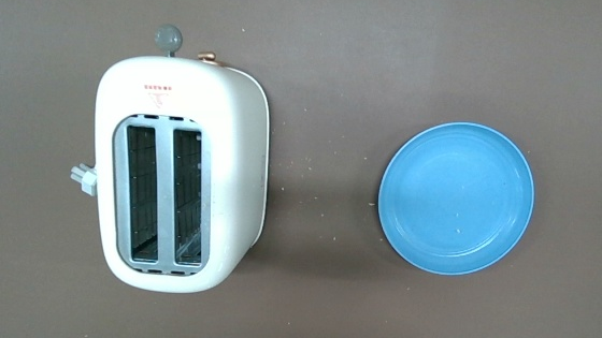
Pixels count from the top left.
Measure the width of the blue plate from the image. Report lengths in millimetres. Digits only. 198
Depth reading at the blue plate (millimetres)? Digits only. 543
